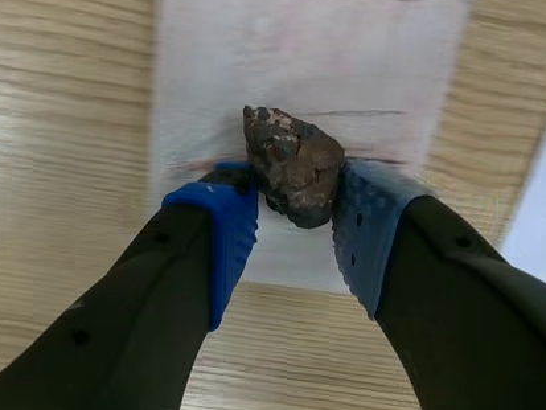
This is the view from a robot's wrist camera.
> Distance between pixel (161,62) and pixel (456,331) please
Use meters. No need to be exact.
0.08 m
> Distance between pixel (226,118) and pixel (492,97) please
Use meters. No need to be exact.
0.06 m
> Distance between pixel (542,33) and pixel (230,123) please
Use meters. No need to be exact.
0.07 m
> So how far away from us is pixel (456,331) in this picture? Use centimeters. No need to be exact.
10 cm
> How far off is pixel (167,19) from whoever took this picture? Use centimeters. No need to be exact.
11 cm
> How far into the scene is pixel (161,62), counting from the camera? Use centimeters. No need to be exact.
12 cm
